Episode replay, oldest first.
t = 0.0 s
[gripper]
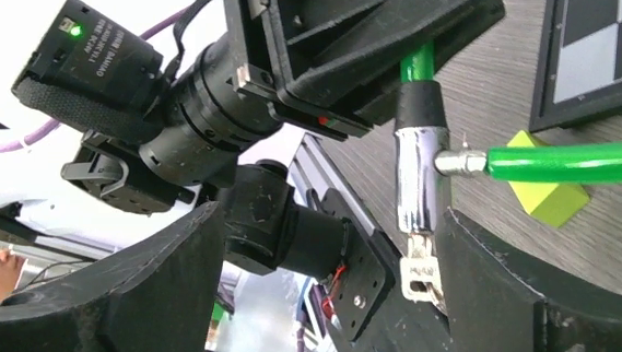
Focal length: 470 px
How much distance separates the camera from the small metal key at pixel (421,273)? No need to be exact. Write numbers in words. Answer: six inches
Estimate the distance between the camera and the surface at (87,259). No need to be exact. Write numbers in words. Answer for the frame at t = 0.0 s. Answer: twenty-eight inches
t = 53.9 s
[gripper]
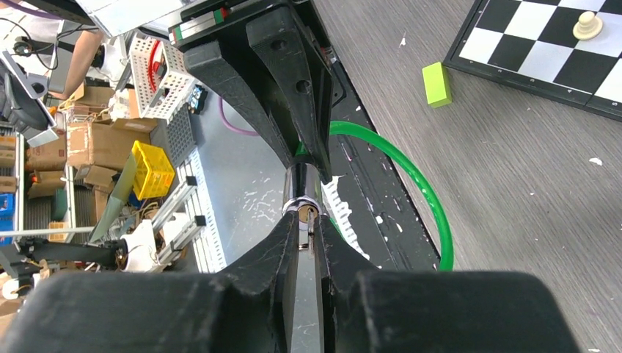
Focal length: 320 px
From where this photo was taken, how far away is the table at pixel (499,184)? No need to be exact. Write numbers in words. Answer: fifteen inches
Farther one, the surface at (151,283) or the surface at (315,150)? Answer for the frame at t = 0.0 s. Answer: the surface at (315,150)
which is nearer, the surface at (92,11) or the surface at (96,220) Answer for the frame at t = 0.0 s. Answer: the surface at (92,11)
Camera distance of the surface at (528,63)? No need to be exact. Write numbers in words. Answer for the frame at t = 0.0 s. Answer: twelve inches
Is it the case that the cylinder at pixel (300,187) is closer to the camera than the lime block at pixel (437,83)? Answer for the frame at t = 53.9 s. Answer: yes
